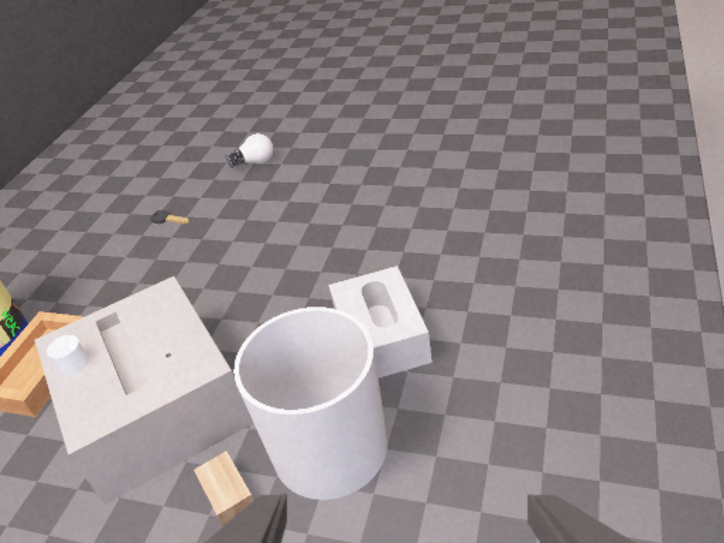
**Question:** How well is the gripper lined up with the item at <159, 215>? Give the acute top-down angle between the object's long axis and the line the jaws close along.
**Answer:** 25°.

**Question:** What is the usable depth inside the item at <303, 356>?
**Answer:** 91 millimetres.

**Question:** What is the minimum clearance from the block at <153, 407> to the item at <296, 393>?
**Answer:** 21 millimetres.

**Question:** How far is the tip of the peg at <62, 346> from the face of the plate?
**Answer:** 18 millimetres.

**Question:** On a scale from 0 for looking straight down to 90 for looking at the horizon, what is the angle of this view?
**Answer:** 50°.

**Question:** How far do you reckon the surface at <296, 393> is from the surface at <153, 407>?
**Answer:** 97 millimetres.

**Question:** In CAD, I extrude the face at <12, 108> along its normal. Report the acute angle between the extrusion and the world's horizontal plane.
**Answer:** 0°.

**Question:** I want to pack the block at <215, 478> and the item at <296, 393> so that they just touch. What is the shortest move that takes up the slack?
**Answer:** 21 millimetres.

